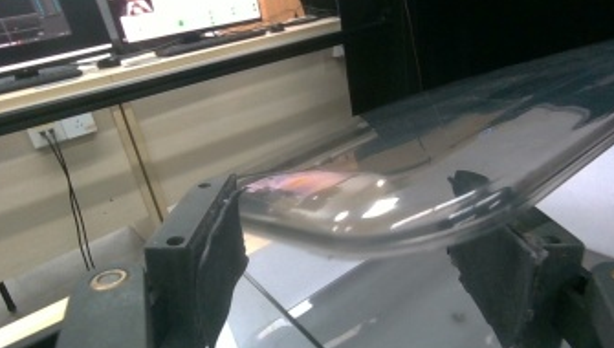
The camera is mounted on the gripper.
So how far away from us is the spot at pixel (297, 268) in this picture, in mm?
302

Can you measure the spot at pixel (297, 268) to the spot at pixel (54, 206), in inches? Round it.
46

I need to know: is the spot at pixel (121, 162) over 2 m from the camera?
No

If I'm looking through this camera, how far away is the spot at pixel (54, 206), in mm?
1188

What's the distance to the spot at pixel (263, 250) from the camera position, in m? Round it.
0.33

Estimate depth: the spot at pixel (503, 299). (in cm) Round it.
8

